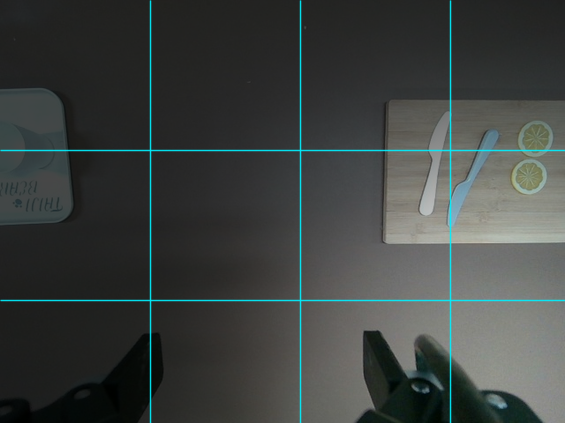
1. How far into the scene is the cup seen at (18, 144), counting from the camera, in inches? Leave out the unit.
20.2
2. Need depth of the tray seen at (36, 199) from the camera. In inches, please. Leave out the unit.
22.3
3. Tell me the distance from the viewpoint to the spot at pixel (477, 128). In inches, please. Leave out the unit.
22.0
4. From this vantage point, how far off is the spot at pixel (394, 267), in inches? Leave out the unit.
23.3
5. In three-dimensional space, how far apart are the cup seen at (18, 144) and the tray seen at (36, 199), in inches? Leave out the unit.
3.9
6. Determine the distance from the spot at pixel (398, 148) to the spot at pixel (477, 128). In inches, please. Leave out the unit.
5.3
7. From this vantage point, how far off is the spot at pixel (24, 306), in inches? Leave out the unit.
23.3
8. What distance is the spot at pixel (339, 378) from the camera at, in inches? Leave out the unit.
24.1
